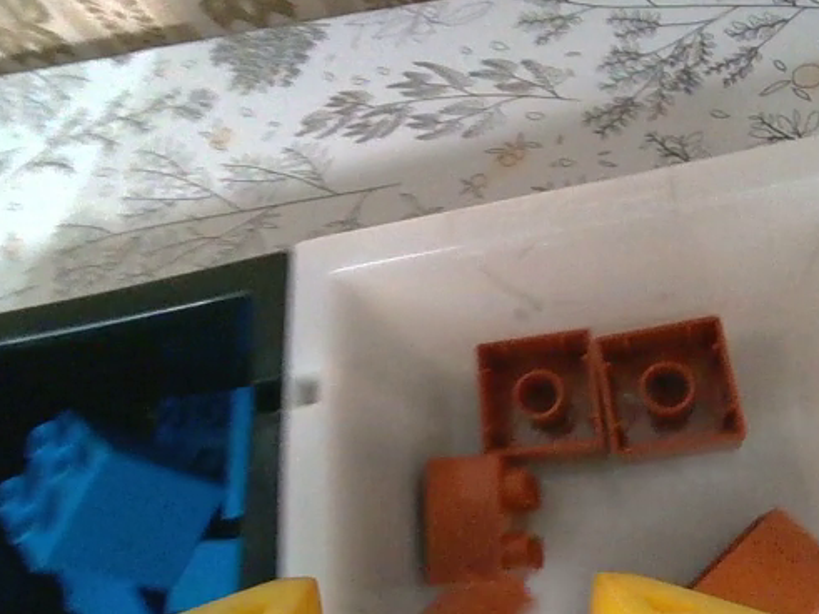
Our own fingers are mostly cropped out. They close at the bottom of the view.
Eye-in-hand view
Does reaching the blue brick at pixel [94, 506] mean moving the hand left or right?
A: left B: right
A
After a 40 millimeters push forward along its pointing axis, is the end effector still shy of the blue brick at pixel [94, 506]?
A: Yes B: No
A
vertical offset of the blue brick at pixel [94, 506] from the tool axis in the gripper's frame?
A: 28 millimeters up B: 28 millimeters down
B
